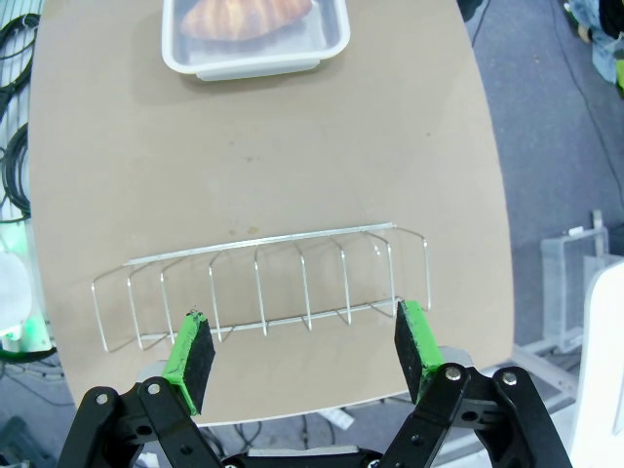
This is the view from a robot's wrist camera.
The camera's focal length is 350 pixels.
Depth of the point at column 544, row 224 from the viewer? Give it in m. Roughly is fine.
1.47
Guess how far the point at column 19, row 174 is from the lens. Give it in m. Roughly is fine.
0.47
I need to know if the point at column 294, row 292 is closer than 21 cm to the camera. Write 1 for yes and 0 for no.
0
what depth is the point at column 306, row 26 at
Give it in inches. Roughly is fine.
15
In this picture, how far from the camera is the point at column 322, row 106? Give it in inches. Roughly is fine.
15
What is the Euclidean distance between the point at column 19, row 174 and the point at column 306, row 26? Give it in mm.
554
